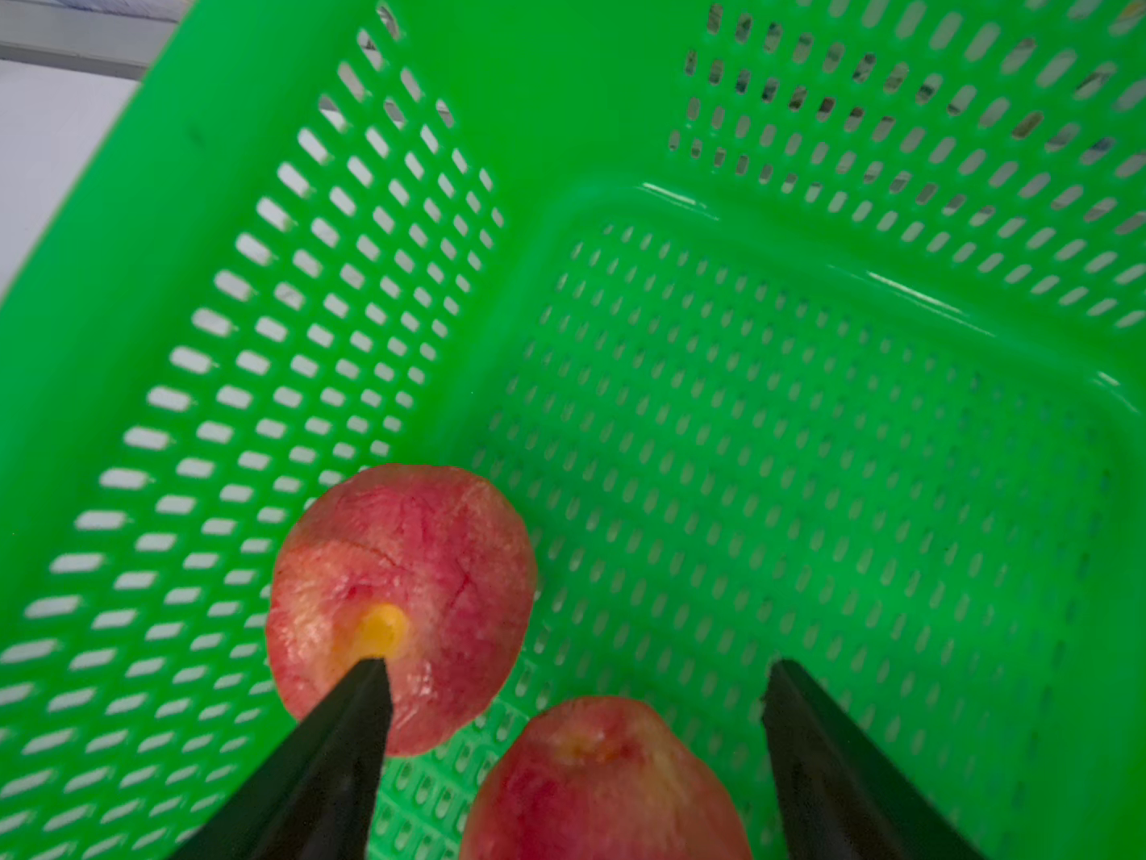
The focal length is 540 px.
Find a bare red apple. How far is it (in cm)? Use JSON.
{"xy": [407, 576], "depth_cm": 10.8}
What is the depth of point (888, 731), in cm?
14.2
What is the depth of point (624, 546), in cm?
15.5
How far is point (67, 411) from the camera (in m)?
0.083
